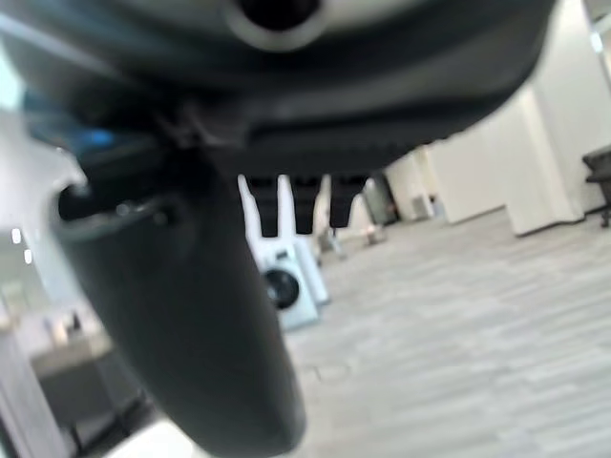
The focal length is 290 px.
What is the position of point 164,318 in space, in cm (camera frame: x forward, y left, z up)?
(7.0, 3.3, -1.9)

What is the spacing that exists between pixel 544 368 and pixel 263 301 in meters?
1.425

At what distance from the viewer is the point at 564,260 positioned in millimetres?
1844

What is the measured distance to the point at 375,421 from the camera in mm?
1174

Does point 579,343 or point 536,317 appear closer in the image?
point 579,343

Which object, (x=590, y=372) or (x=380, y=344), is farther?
(x=380, y=344)

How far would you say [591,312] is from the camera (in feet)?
4.134

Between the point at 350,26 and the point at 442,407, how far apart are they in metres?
1.355

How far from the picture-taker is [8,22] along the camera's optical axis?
46mm

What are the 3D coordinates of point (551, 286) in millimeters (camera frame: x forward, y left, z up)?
(1611, -1397, -271)

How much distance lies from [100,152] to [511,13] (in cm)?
8.0

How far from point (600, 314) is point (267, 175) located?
1.760m

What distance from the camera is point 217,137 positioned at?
0.061 meters

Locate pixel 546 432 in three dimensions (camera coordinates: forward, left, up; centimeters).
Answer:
(83.3, -71.8, -57.1)

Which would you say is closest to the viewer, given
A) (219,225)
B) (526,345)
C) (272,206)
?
(219,225)

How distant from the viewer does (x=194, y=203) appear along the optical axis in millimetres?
68

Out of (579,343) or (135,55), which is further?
(579,343)

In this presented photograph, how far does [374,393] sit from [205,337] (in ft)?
4.897

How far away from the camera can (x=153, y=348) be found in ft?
0.237

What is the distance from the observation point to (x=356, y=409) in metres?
1.292

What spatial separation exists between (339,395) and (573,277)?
1464 millimetres

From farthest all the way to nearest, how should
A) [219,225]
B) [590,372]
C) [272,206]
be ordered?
1. [590,372]
2. [272,206]
3. [219,225]

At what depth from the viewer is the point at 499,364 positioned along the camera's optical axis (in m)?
1.195
